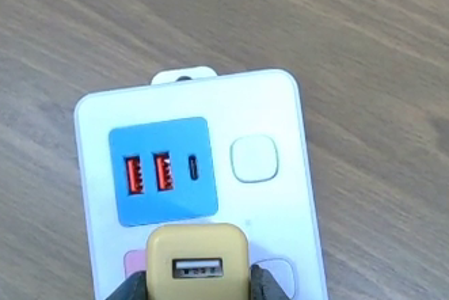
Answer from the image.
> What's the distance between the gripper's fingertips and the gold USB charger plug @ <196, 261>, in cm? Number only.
1.4
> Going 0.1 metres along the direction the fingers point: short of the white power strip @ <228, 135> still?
no
